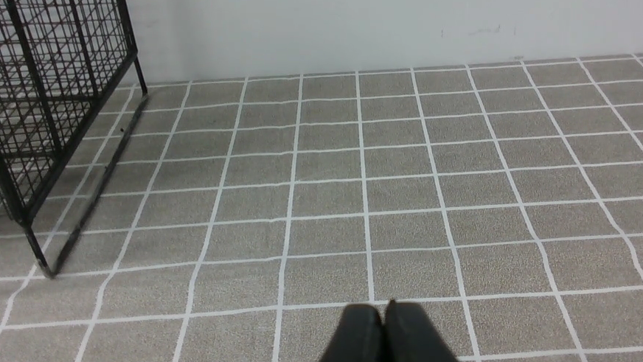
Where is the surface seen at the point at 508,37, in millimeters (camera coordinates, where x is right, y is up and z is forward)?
(177, 136, 625)

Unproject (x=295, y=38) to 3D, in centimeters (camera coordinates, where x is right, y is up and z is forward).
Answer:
(-2.4, 13.4, 63.1)

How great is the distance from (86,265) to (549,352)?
0.29 metres

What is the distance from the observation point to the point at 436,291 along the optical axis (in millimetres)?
403

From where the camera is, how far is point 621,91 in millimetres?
591

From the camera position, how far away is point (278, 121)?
0.59m

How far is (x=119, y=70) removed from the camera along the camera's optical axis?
58.6cm

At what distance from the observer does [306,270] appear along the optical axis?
429 millimetres

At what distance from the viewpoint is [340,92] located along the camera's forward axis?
24.91 inches

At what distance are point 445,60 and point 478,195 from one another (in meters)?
0.20

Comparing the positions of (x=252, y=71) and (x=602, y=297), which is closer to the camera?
(x=602, y=297)

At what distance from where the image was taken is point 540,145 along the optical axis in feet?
1.73

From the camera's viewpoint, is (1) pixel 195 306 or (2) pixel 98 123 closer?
(1) pixel 195 306

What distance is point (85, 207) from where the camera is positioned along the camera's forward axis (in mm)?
503

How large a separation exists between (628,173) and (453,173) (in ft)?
0.42

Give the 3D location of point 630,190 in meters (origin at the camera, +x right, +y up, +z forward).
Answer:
(0.222, -0.007, 0.471)

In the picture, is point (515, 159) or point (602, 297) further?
point (515, 159)

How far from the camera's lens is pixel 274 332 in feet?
1.27

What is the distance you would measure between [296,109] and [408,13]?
136mm

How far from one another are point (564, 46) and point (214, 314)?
0.43 meters

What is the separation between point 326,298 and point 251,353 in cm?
5.7
